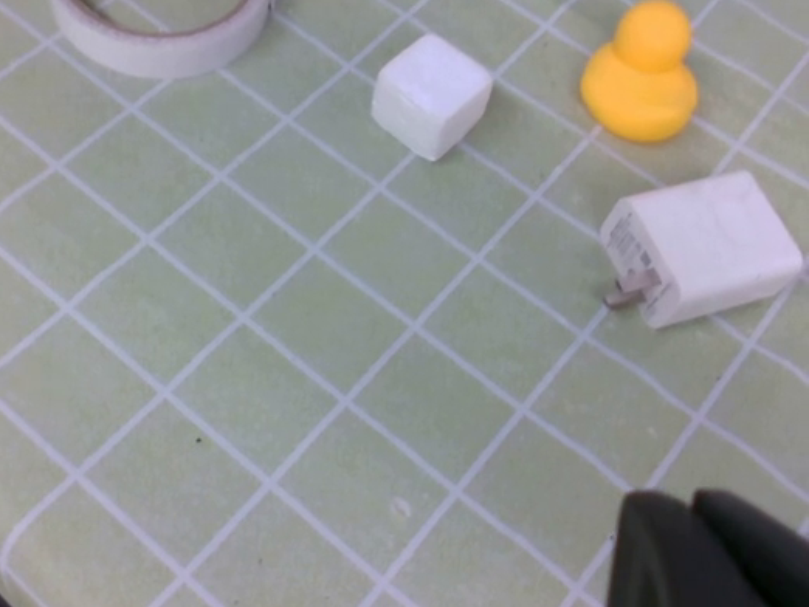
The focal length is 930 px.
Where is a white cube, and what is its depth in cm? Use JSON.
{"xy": [433, 95], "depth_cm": 37.1}
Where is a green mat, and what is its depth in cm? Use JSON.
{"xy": [281, 318], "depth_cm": 35.0}
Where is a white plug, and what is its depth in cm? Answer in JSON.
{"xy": [701, 248], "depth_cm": 34.2}
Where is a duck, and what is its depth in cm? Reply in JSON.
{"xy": [640, 70], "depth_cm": 38.6}
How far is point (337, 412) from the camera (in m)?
0.332
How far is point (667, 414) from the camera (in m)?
0.340
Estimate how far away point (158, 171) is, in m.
0.379
